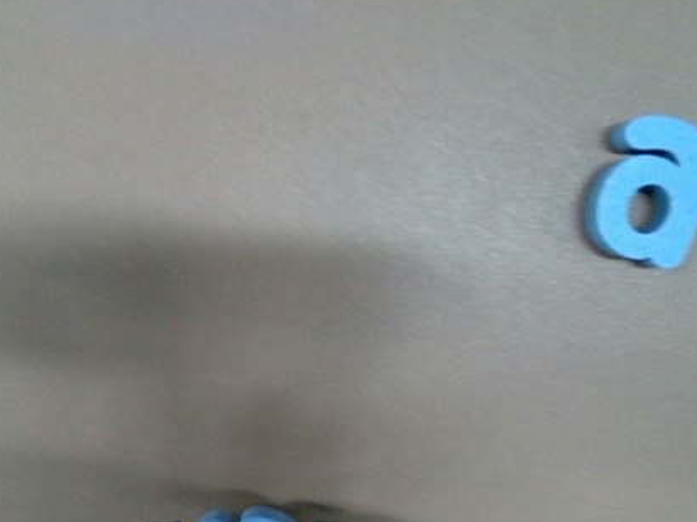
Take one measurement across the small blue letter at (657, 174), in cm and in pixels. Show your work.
True size: about 3.3 cm
Edge pixels: (626, 257), (678, 120)
Size in the image = sqrt((678 - 626)^2 + (257 - 120)^2) = 147 px
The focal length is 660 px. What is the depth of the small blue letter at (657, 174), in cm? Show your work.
Depth = focal length * true size / size in the image = 660 * 3.3 / 147 = 14.8 cm
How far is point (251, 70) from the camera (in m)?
0.15
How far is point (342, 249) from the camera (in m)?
0.16
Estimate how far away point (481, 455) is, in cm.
16.2
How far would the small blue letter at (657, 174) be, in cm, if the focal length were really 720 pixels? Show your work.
Depth = focal length * true size / size in the image = 720 * 3.3 / 147 = 16.2 cm
